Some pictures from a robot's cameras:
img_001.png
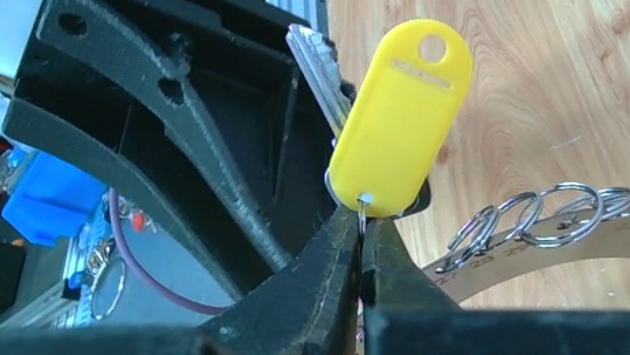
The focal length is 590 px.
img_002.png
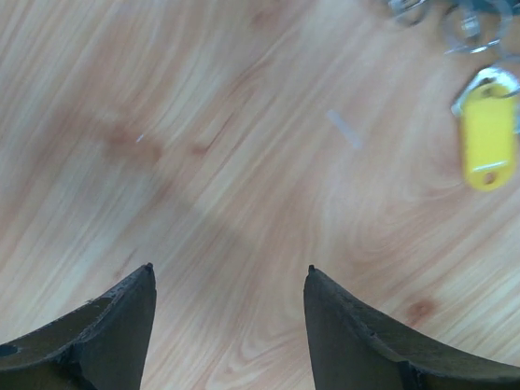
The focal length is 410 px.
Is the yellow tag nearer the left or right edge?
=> Right
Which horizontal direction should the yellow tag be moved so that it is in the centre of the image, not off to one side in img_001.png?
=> Left
